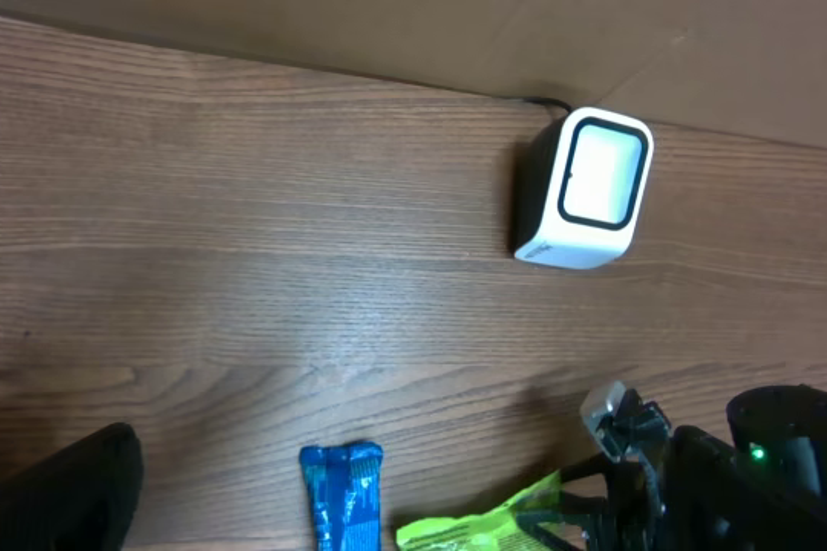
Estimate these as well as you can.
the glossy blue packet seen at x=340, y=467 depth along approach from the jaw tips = 19.7 cm
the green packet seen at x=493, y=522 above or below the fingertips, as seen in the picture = below
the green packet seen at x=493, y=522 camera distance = 38.7 cm
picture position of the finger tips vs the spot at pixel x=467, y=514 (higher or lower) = higher
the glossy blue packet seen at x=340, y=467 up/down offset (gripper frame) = 21.7 cm down
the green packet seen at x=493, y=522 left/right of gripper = right
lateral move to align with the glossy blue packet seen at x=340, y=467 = 4.2 cm to the left
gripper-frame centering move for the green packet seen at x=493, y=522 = 7.5 cm to the right, 27.1 cm down
